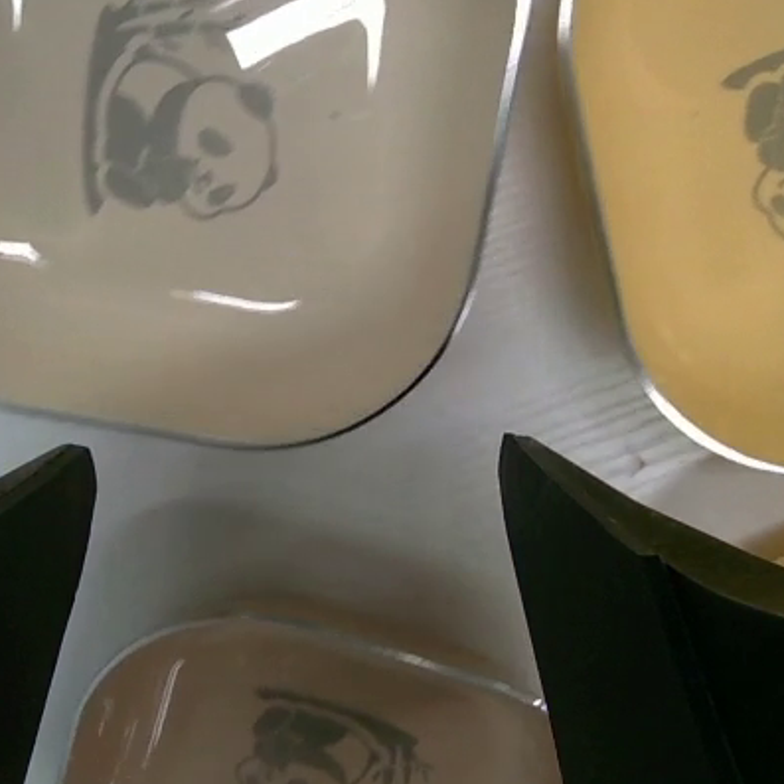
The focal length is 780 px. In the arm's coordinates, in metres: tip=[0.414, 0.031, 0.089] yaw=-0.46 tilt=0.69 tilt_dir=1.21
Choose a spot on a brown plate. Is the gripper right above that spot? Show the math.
Brown plate: at (313, 727)
Spot straight below the gripper: (322, 389)
Offset right in the image ~ -0.005 m
Offset up in the image ~ -0.104 m
Image right, in the arm's axes = (cos(yaw), sin(yaw)) = (cos(-0.46), sin(-0.46)) = (0.896, -0.444)
Image up, in the arm's axes = (-sin(yaw), cos(yaw)) = (0.444, 0.896)
Move = offset right * image right + offset up * image up = -0.005 * (0.896, -0.444) + (-0.104) * (0.444, 0.896) = (-0.051, -0.091) m
New position = tip + move = (0.414, 0.031) + (-0.051, -0.091) = (0.363, -0.060) m
Length of the move = sqrt((-0.051)**2 + (-0.091)**2) = 0.104 m
Lined up (within 0.02 m)? 0.104 >= 0.02, so no
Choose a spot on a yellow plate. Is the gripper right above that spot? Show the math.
Yellow plate: at (775, 174)
Spot straight below the gripper: (322, 389)
Offset right in the image ~ 0.110 m
Offset up in the image ~ 0.053 m
Image right, in the arm's axes = (cos(yaw), sin(yaw)) = (cos(-0.46), sin(-0.46)) = (0.896, -0.444)
Image up, in the arm's axes = (-sin(yaw), cos(yaw)) = (0.444, 0.896)
Move = offset right * image right + offset up * image up = 0.110 * (0.896, -0.444) + 0.053 * (0.444, 0.896) = (0.122, -0.001) m
New position = tip + move = (0.414, 0.031) + (0.122, -0.001) = (0.536, 0.030) m
Length of the move = sqrt(0.122**2 + (-0.001)**2) = 0.122 m
Lined up (within 0.02 m)? 0.122 >= 0.02, so no
